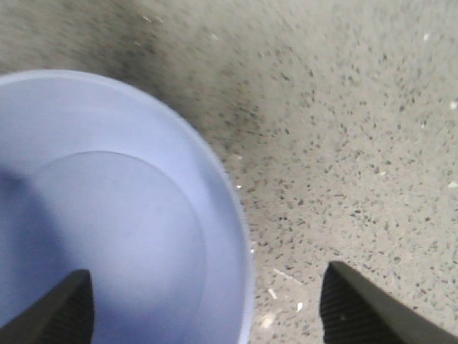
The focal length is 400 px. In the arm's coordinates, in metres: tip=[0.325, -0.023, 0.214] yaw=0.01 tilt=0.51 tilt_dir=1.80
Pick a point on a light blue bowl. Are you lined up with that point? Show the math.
Light blue bowl: at (71, 171)
Going straight down, the gripper lands at: (224, 281)
Error right in the picture ~ -0.078 m
Error up in the picture ~ 0.053 m
Picture right, in the arm's axes = (cos(yaw), sin(yaw)) = (cos(0.01), sin(0.01)) = (1.000, 0.010)
Picture up, in the arm's axes = (-sin(yaw), cos(yaw)) = (-0.010, 1.000)
Move = error right * picture right + error up * picture up = -0.078 * (1.000, 0.010) + 0.053 * (-0.010, 1.000) = (-0.079, 0.052) m
Target = tip + move = (0.325, -0.023) + (-0.079, 0.052) = (0.246, 0.029) m
Distance to move = sqrt((-0.079)**2 + 0.052**2) = 0.095 m
Lined up (within 0.02 m)? 0.095 >= 0.02, so no
